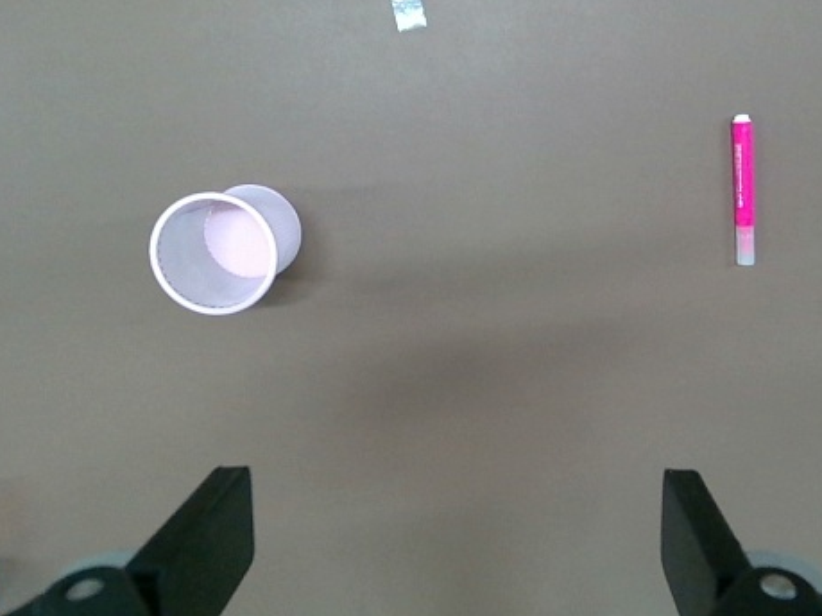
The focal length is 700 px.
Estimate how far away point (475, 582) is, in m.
0.660
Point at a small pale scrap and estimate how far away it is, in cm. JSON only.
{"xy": [409, 4], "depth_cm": 56.5}
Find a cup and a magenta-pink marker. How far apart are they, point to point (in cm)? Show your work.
Cup: pixel (221, 246), depth ≈ 58.3 cm
Magenta-pink marker: pixel (742, 126), depth ≈ 59.1 cm
Offset across the image ≈ 45.3 cm
Depth offset = 59.1 - 58.3 = 0.8 cm
Straight-line distance = √(offset across the image² + depth offset²) = √(45.3² + 0.8²) = 45.3 cm
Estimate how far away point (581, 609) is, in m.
0.672
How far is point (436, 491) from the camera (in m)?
0.641
